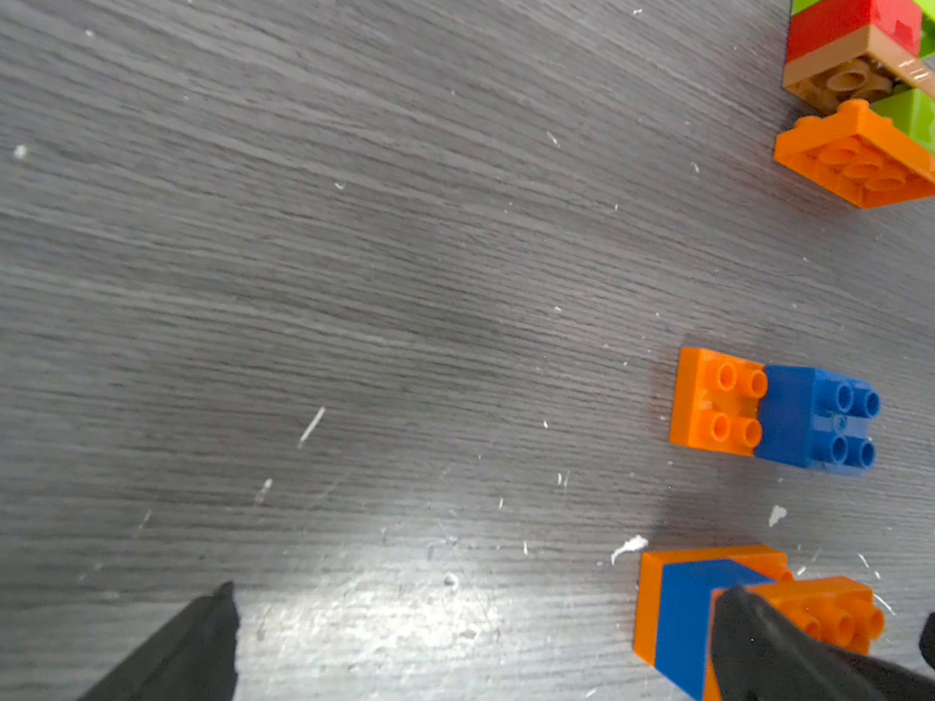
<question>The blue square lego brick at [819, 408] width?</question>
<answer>About 3.7 centimeters.</answer>
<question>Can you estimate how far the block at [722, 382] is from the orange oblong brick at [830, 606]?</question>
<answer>About 6.8 centimeters.</answer>
